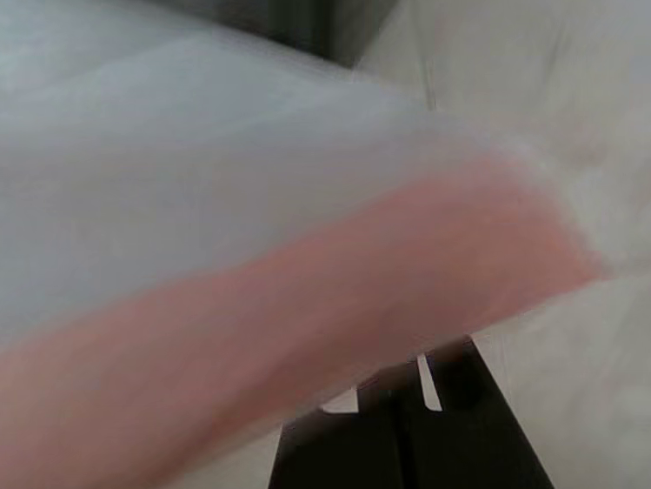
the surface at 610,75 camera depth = 13.6 in.
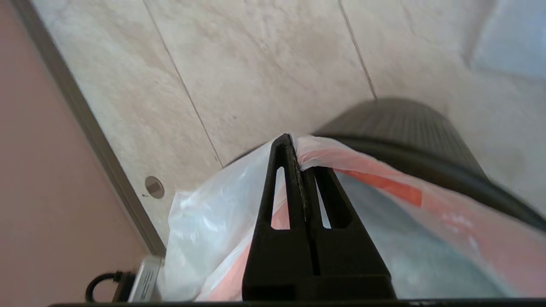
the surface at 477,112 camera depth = 13.6 in.
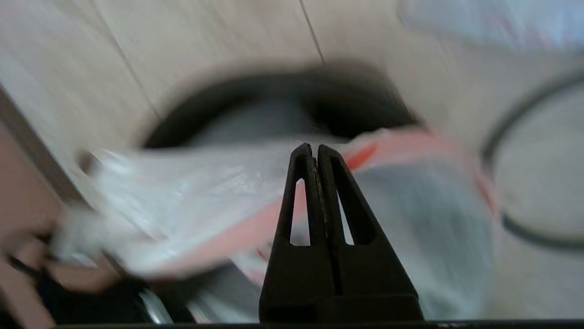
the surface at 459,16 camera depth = 12.2 in.
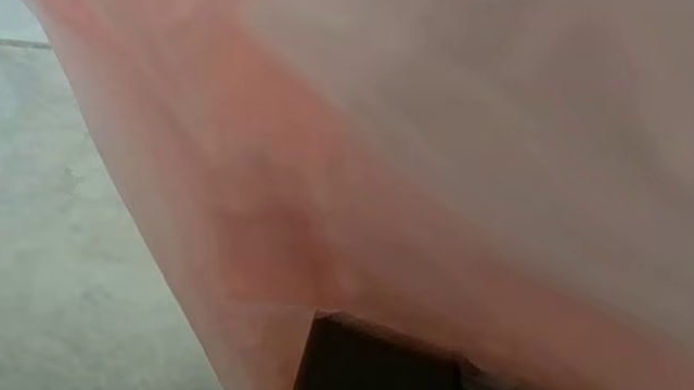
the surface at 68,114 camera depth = 14.5 in.
